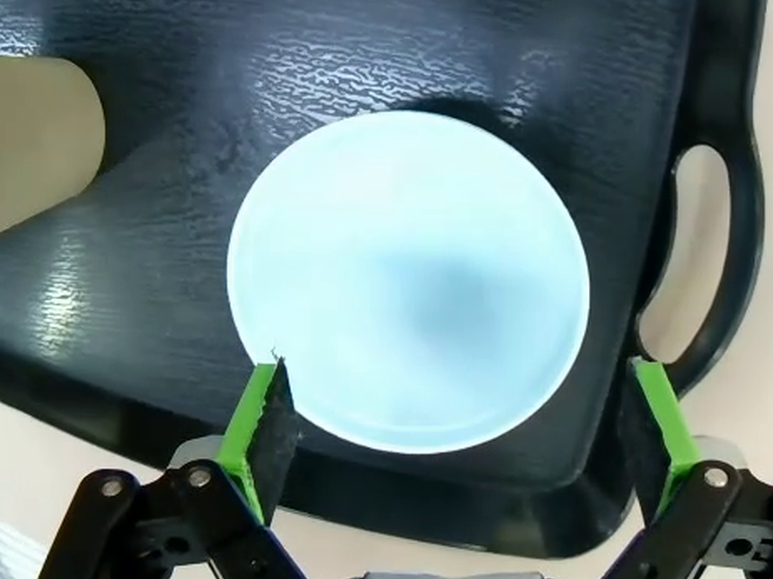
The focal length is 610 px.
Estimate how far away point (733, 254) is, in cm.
19.6
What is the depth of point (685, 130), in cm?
21.4
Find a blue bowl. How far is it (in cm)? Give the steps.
Position in the image: (413, 277)
Endpoints: (280, 153), (538, 410)
Apparent span = √((538 - 280)² + (410 - 153)²) = 364 px
Actual span ≈ 11.3 cm
Depth = focal length · actual span / apparent span = 610 · 11.3 / 364 = 18.9 cm
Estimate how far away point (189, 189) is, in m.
0.241
